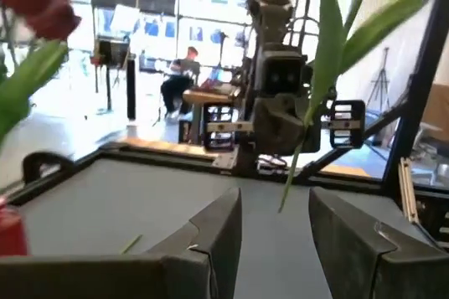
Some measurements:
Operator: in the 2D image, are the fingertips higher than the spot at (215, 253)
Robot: Yes.
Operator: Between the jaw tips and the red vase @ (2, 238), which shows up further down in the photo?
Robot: The red vase @ (2, 238).
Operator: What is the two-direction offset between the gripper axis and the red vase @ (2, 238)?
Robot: Left by 22.9 cm, down by 9.6 cm.
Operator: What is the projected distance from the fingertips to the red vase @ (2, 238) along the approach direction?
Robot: ~10.0 cm.
